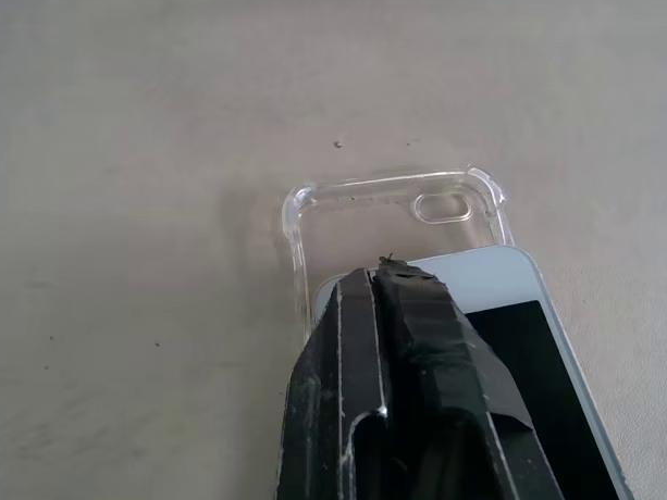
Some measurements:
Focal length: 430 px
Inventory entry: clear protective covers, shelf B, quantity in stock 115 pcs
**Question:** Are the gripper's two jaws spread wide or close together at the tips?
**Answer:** The jaws are close together at the tips.

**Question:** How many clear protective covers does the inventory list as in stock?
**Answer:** 115 pcs

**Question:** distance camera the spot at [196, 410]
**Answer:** approximately 92 mm

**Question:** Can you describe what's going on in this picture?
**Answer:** A dark, worn gripper reaches over a white phone that partly overlaps a clear phone case on a plain greyish surface.

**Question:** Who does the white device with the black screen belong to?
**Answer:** The photo doesn't show who owns it, so I can't tell.

